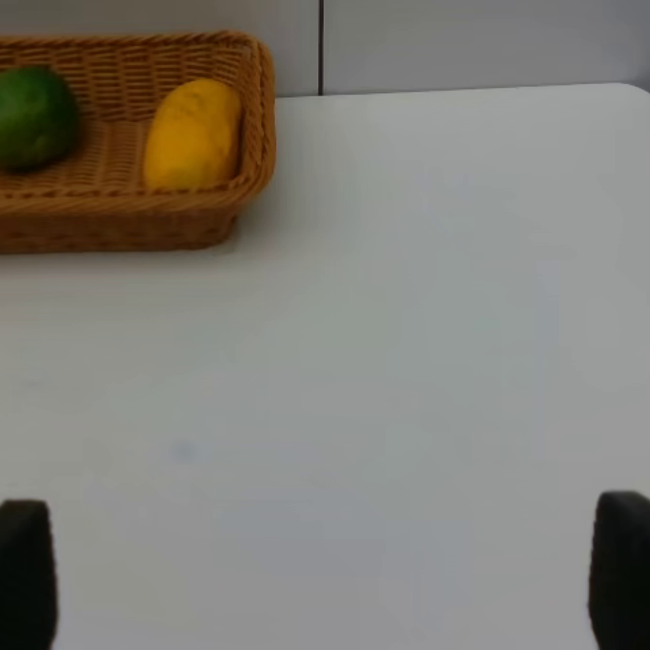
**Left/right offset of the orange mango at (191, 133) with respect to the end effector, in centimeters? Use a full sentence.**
The side-to-side move that centers the gripper on the orange mango at (191, 133) is 7.1cm to the left.

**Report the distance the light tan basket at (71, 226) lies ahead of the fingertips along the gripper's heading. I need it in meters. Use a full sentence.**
The fingertips would come level with the light tan basket at (71, 226) after a forward move of 0.390m.

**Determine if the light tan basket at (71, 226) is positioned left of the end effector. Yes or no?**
yes

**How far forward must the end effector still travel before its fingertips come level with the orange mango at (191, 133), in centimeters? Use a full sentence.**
In the pointing direction, the distance still to close between the jaws and the orange mango at (191, 133) is 42.6cm.

